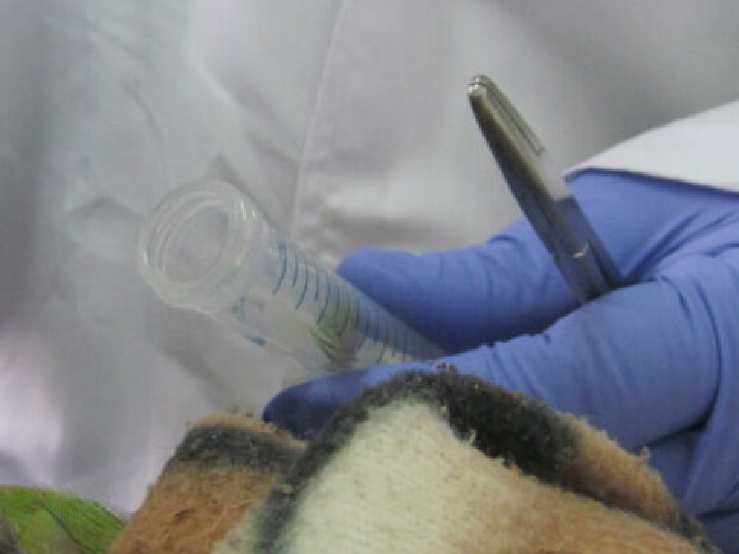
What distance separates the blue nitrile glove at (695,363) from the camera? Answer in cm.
33.6
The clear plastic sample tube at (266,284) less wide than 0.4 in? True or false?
false
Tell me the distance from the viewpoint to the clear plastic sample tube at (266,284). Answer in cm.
33.2
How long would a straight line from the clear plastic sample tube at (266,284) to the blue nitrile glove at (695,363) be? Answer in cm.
9.6
